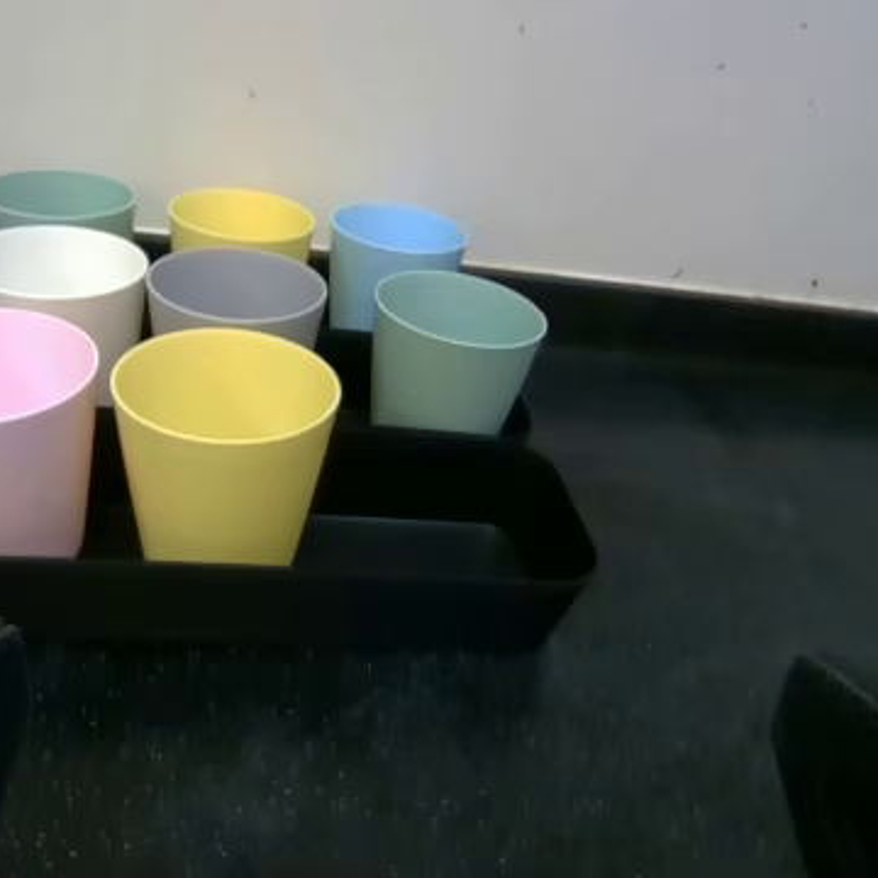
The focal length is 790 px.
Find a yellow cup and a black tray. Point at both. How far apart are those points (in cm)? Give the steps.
Yellow cup: pixel (223, 391), depth ≈ 30.9 cm
Black tray: pixel (501, 549), depth ≈ 35.9 cm
Gap across the image ≈ 13.6 cm
Depth gap = 35.9 − 30.9 = 5.0 cm
Total distance = √(gap across the image² + depth gap²) = √(13.6² + 5.0²) = 14.5 cm
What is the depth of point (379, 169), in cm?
51.6
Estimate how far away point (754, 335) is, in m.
0.575
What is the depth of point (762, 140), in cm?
52.6
